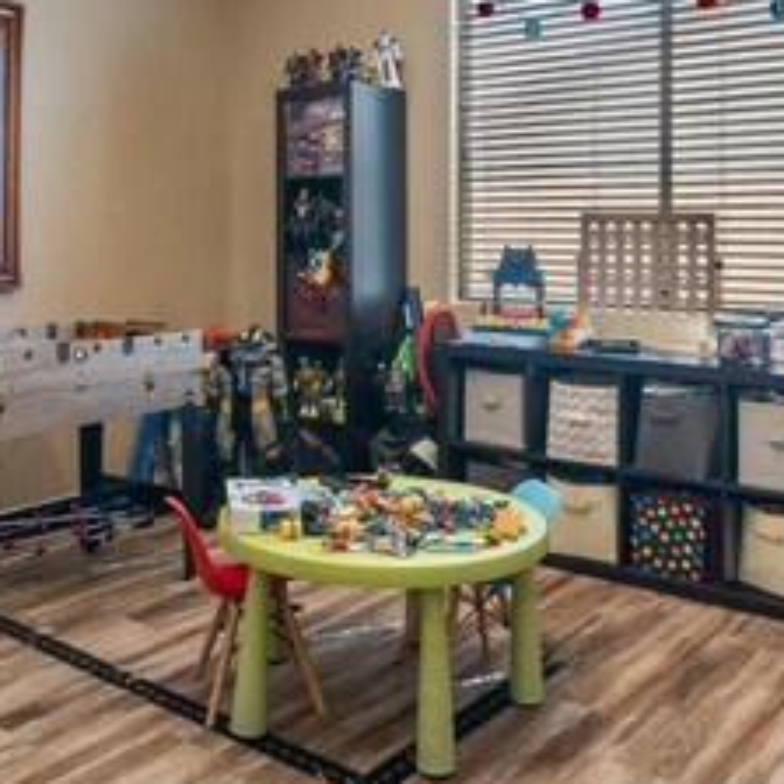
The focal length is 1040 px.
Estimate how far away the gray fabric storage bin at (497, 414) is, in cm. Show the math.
Edge pixels: (493, 370), (493, 448)
True size ≈ 31.3 cm
Size in the image = 448 - 370 = 78 px
Depth = focal length × true size / size in the image = 1040 × 31.3 / 78 = 417.3 cm
